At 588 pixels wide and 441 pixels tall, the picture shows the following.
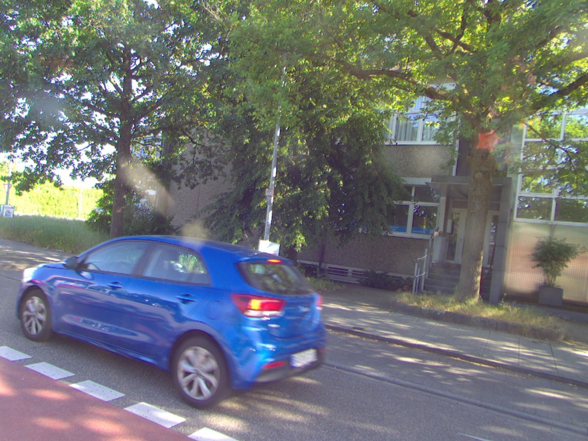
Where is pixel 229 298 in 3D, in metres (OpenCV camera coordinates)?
(-0.57, 0.66, 3.89)

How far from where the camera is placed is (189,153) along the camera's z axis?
823 inches

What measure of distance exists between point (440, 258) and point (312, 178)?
535cm

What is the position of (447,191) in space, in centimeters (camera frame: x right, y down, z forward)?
(613, -109, 1903)

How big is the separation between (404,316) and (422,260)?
9.34m

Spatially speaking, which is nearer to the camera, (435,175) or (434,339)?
(434,339)

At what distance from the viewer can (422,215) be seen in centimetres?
2268

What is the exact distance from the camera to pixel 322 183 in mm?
14370

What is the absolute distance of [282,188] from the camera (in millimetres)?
13978

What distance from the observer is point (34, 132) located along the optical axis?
1790cm

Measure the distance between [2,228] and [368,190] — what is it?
15.2 meters

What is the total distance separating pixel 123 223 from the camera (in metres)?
16.1

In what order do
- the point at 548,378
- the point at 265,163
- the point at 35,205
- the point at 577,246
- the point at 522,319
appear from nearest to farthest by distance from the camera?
the point at 548,378
the point at 522,319
the point at 265,163
the point at 577,246
the point at 35,205

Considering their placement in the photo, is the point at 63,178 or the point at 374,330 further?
the point at 63,178

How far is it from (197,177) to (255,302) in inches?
730

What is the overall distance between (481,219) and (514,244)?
7800 mm

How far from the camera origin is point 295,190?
1637 cm

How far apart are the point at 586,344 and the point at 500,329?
5.68 ft

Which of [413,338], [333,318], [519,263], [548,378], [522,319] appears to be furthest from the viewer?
[519,263]

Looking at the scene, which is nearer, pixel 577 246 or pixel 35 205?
pixel 577 246

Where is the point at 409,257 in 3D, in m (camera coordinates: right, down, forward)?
(4.76, 1.50, 19.33)

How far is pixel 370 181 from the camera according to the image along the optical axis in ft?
49.2

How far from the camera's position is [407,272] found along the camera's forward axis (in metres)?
19.3
